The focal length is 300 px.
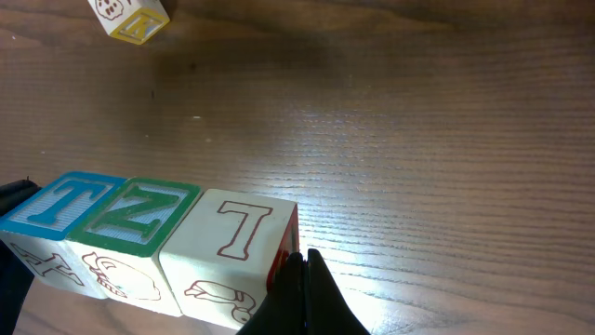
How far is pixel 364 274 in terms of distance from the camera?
205 mm

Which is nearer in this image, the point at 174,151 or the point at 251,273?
the point at 251,273

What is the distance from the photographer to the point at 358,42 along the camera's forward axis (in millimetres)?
181

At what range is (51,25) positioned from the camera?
0.224 m

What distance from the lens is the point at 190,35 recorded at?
203 millimetres

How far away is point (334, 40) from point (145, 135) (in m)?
0.150

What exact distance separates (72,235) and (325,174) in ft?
0.466

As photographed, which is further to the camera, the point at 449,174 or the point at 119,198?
the point at 449,174

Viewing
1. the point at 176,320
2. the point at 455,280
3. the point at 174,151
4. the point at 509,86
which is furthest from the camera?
the point at 176,320

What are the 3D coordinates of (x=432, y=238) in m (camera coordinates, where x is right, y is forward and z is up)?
(0.088, 0.191, -0.046)

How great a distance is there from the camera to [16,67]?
0.238 m

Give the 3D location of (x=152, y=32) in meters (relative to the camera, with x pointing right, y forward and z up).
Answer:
(-0.097, 0.203, 0.091)

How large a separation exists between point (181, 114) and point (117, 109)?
5.4 centimetres

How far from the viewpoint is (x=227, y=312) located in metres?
0.085

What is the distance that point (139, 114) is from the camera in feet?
0.725

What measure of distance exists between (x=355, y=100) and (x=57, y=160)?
24.2cm

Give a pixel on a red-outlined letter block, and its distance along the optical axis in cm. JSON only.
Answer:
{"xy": [236, 232], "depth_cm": 8.2}

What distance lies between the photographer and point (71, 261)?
0.089 m
